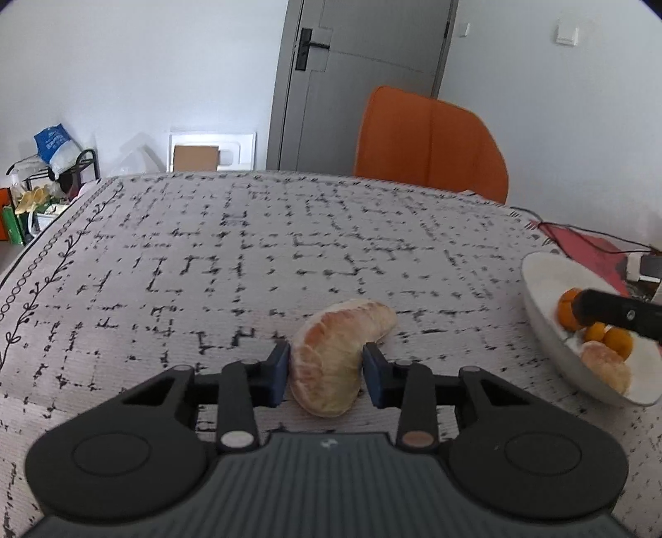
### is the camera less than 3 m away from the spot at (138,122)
Yep

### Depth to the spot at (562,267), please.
Around 0.273 m

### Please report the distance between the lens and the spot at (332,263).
Around 0.250 m

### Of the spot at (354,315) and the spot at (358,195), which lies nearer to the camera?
The spot at (354,315)

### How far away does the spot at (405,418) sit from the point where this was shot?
Around 0.069 m

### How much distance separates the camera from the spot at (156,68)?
Around 1.096 m

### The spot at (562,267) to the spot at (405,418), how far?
Around 0.321 m

